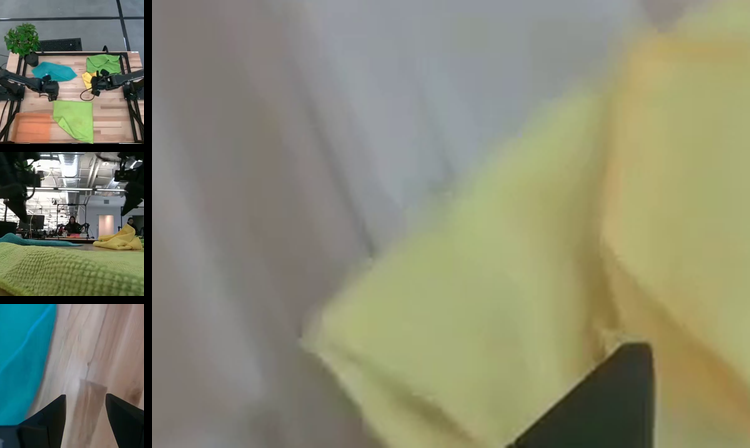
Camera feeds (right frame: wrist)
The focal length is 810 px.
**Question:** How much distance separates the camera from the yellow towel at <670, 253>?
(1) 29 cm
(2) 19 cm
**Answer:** 2

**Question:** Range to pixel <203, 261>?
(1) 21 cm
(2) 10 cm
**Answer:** 1

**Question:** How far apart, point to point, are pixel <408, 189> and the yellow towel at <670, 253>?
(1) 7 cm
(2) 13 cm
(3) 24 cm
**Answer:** 1

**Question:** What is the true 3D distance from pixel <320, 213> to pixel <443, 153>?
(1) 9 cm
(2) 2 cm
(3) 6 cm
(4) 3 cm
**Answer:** 4

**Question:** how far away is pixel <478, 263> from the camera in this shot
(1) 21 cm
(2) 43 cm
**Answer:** 1

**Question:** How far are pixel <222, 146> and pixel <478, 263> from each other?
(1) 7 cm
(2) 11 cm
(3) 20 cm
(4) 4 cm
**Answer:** 1

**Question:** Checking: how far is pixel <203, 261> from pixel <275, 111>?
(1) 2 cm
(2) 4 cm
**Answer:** 2

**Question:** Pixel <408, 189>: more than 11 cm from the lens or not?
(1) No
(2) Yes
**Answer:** 2

